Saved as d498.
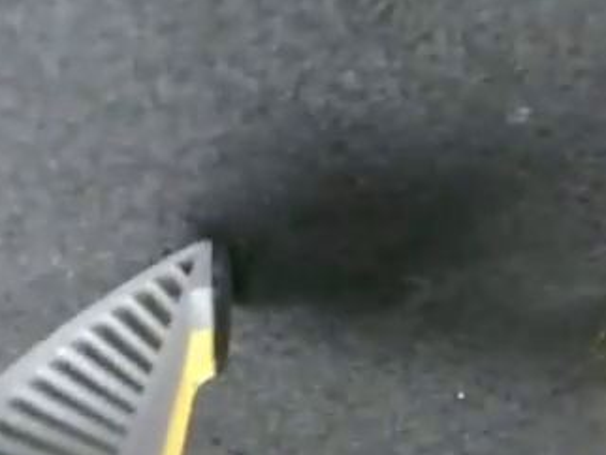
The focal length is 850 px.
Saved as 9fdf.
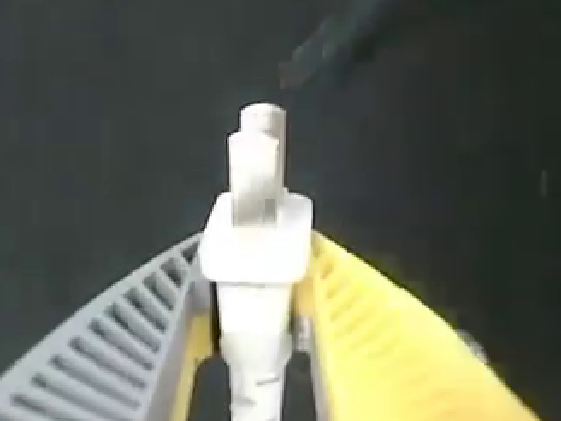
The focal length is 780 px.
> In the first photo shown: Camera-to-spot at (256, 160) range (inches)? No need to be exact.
roughly 5 inches
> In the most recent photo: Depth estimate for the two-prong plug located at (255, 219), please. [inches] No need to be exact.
roughly 5 inches
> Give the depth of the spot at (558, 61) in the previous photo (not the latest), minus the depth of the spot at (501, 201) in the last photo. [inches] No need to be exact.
-7 inches
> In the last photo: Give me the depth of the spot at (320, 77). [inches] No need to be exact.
roughly 11 inches
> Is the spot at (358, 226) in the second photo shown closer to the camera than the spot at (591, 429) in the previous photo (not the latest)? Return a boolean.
false
